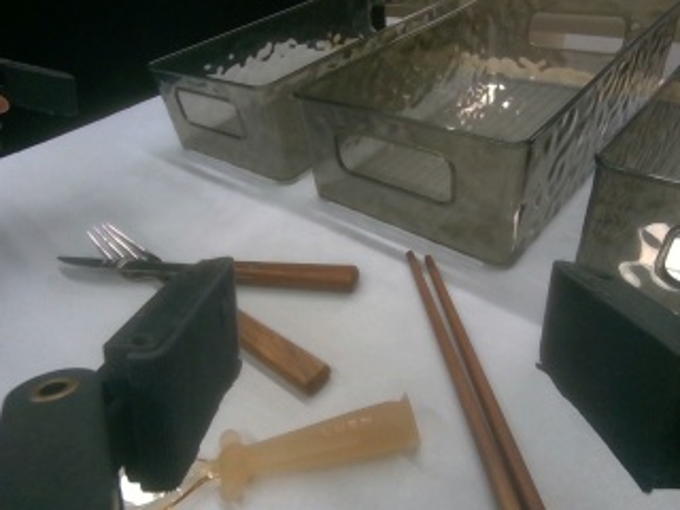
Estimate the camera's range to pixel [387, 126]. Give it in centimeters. About 25 cm
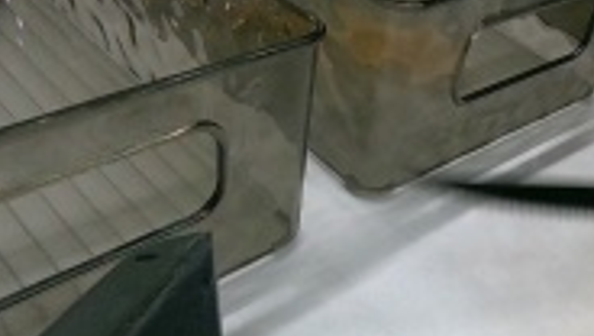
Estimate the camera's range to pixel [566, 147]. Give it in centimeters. About 29 cm
